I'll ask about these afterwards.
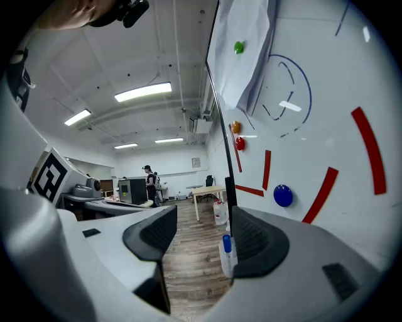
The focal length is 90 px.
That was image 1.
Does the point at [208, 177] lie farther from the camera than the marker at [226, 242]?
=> Yes
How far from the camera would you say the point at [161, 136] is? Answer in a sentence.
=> The point at [161, 136] appears at a camera distance of 4.089 metres.
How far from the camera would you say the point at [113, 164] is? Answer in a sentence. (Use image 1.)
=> The point at [113, 164] is at a depth of 4.490 metres.
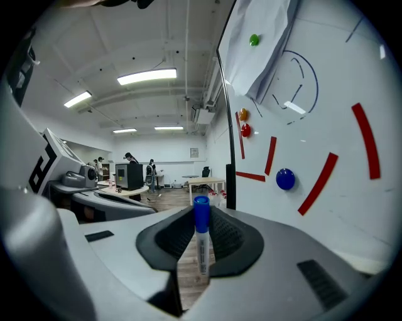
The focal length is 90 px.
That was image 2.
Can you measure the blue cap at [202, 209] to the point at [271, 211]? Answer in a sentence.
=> The vector from the blue cap at [202, 209] to the point at [271, 211] has a length of 0.122 metres.
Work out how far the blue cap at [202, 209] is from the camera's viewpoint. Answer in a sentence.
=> By my estimate, the blue cap at [202, 209] is 0.100 metres from the camera.
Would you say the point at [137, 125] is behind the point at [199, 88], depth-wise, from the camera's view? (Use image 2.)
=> Yes
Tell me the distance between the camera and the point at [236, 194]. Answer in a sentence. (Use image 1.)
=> Looking through the camera, the point at [236, 194] is about 0.241 metres away.
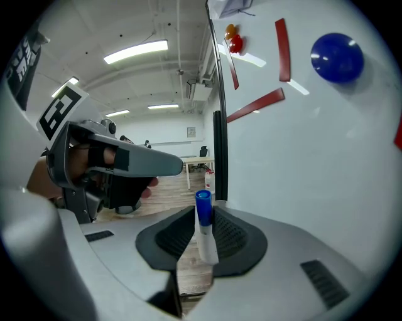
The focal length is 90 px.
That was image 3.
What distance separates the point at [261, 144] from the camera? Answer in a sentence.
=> From the lens, the point at [261, 144] is about 0.084 metres away.
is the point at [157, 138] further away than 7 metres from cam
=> No
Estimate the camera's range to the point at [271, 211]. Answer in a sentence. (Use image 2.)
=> The camera's distance to the point at [271, 211] comes out to 0.126 metres.
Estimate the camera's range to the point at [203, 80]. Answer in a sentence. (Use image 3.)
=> In camera coordinates, the point at [203, 80] has a depth of 2.179 metres.
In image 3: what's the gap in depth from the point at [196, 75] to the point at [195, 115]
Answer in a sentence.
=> The depth gap between the point at [196, 75] and the farther point at [195, 115] is 2.106 metres.
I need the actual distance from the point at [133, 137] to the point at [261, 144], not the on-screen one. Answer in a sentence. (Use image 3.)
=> The point at [133, 137] and the point at [261, 144] are 5.402 metres apart.
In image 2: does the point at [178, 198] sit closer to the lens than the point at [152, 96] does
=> No
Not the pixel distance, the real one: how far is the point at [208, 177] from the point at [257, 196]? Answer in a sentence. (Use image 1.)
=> The real-world distance between the point at [208, 177] and the point at [257, 196] is approximately 4.343 metres.
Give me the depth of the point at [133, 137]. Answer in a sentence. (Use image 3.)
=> Measured from the camera, the point at [133, 137] is 4.058 metres away.
